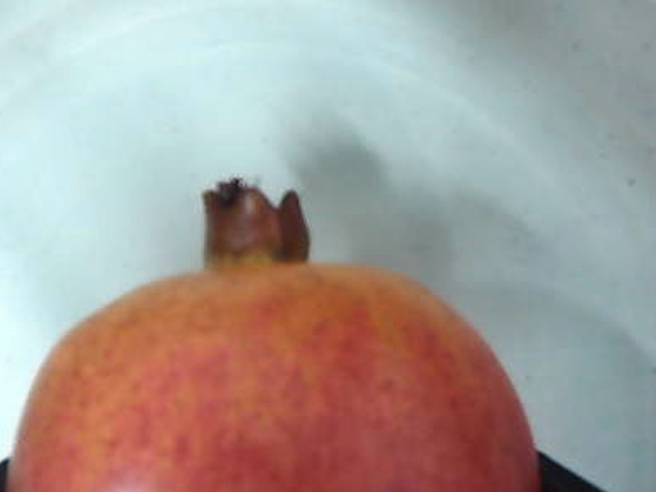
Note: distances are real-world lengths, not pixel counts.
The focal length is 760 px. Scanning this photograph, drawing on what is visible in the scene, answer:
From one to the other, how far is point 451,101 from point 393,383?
0.07 metres

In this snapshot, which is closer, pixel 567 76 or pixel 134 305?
pixel 134 305

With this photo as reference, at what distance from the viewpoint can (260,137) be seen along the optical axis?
0.483 ft

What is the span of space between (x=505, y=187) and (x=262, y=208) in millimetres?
56

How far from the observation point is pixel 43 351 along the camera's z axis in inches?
5.88

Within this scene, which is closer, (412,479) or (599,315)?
(412,479)

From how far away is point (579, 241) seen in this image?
14.3 cm

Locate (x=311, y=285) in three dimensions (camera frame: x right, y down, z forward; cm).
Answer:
(-0.2, 0.5, 9.6)

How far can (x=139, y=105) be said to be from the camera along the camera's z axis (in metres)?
0.15

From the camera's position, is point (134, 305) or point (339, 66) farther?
point (339, 66)

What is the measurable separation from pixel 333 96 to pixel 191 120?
0.090ft

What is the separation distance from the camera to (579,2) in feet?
0.44

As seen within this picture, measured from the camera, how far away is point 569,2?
0.14 m

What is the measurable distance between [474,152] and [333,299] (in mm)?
62

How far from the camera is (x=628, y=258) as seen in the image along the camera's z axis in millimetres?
143

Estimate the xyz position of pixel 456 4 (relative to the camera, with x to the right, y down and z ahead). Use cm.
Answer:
(2.3, -4.3, 14.3)

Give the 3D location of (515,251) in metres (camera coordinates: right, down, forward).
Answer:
(0.034, 0.001, 0.144)

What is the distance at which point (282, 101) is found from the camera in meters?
0.15

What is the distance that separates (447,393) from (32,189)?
9.7cm

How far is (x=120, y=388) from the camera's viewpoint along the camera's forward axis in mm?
86
